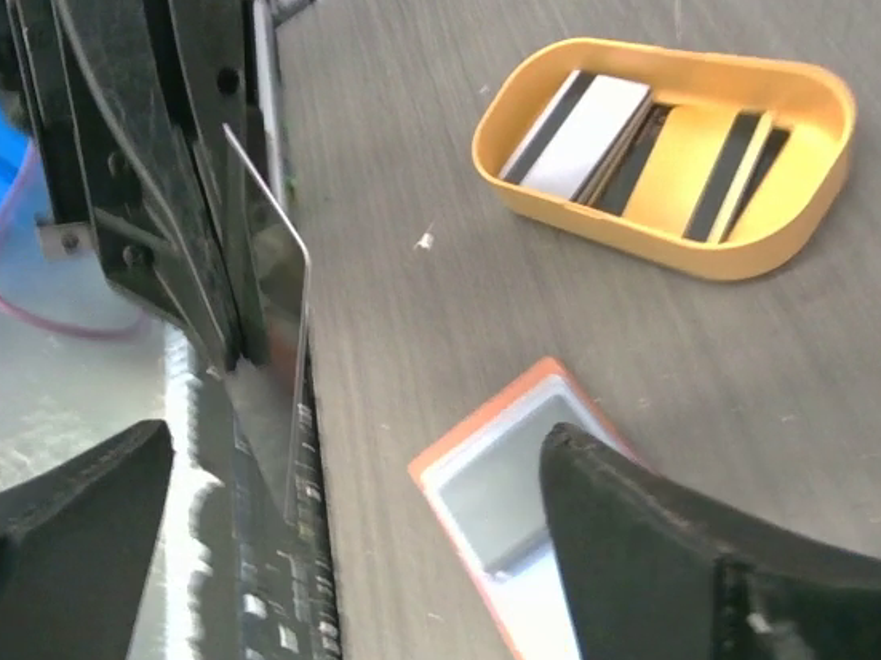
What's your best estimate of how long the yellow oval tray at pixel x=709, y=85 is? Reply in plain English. End to end, the yellow oval tray at pixel x=709, y=85 spans about 193 mm.
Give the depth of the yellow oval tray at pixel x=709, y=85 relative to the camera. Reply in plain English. The range from the camera to the yellow oval tray at pixel x=709, y=85 is 368 mm.
